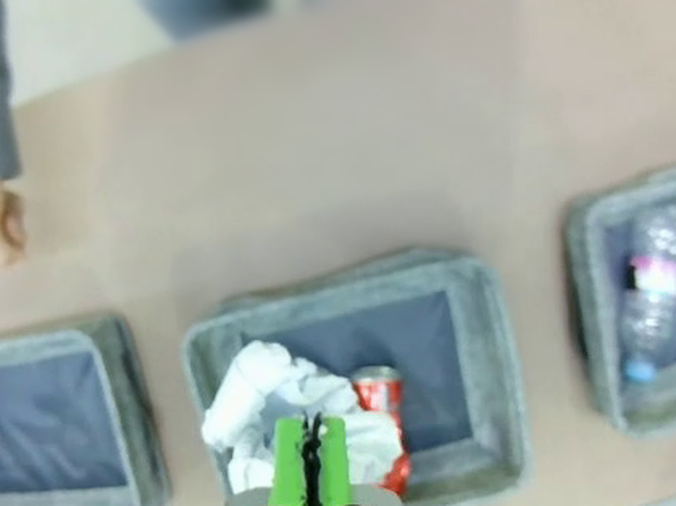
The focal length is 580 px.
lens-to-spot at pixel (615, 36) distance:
54.8 centimetres.
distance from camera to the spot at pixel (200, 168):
57.6 centimetres.
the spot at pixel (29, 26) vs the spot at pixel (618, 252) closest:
The spot at pixel (618, 252).
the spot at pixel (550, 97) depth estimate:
55.6 centimetres.
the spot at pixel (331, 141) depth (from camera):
56.9 centimetres.
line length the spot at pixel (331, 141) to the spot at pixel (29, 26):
134.0 centimetres.
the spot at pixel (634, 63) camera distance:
54.9 centimetres.
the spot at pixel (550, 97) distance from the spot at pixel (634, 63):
11.0 centimetres.
